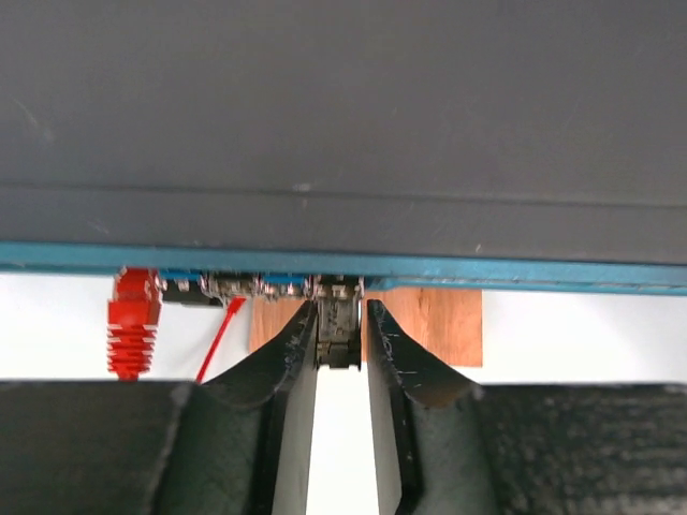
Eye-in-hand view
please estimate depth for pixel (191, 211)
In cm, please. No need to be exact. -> 11
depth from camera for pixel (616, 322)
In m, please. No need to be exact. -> 0.40
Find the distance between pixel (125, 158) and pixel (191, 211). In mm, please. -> 25
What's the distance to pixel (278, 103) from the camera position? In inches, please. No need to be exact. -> 5
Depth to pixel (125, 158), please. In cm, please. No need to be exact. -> 11
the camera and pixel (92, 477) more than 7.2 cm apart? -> No.
